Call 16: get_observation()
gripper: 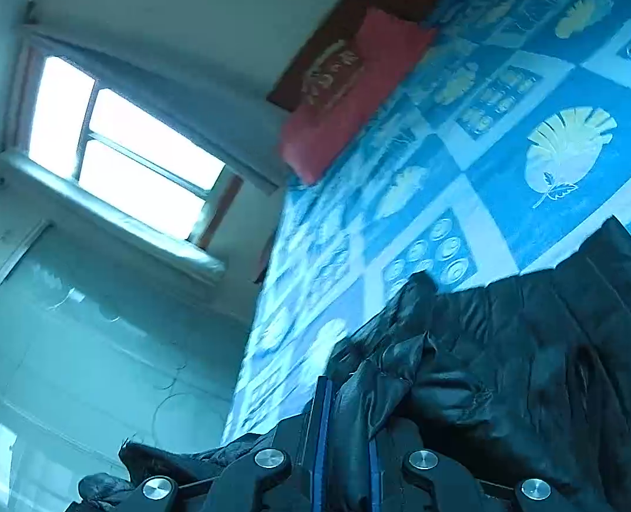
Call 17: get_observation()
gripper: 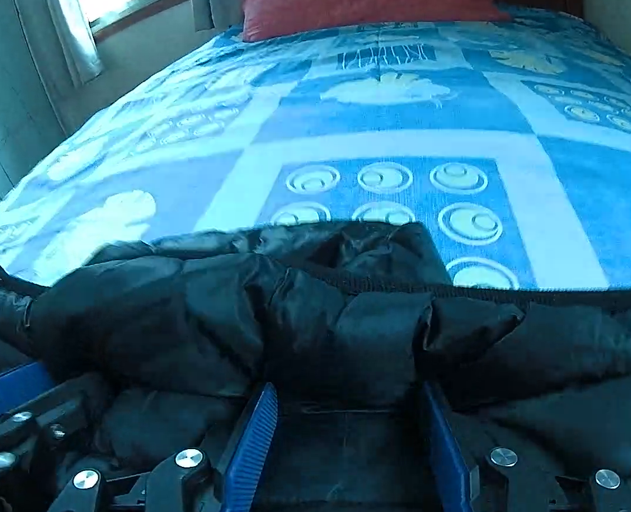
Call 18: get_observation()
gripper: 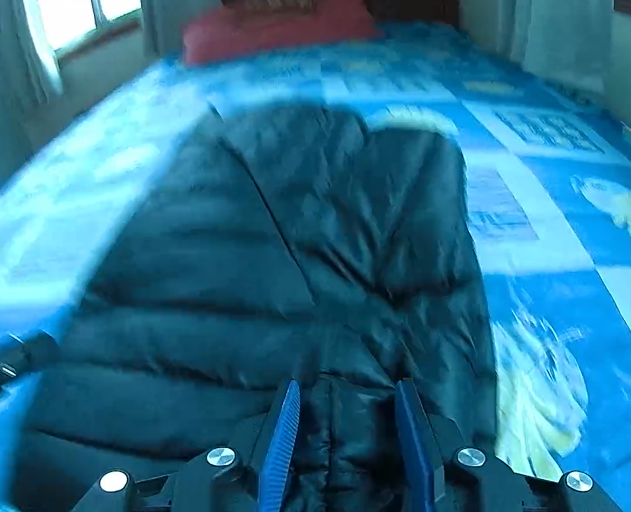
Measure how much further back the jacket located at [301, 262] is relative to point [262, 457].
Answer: about 0.11 m
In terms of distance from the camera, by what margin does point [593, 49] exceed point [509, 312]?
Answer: about 0.22 m
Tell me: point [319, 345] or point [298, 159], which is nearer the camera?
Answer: point [319, 345]
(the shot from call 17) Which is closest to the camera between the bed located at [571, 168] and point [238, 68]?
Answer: the bed located at [571, 168]
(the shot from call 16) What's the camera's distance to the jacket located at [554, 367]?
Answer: about 0.19 m
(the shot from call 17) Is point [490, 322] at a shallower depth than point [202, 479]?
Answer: nope
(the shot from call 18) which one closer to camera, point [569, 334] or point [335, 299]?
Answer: point [335, 299]
